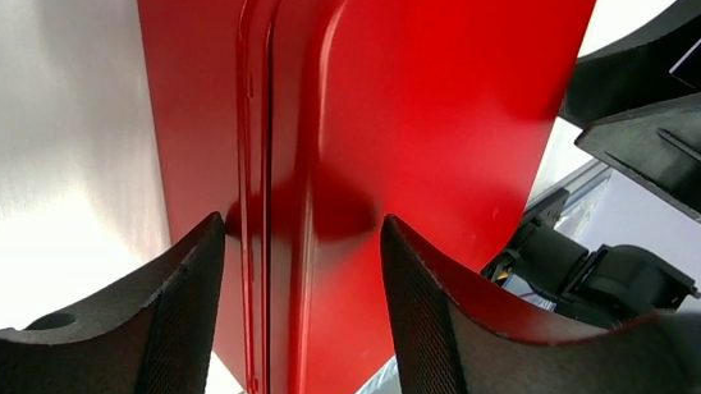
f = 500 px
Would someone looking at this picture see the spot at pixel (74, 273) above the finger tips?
No

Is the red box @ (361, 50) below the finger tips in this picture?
No

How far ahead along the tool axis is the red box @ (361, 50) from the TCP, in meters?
0.006

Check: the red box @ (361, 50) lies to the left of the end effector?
No

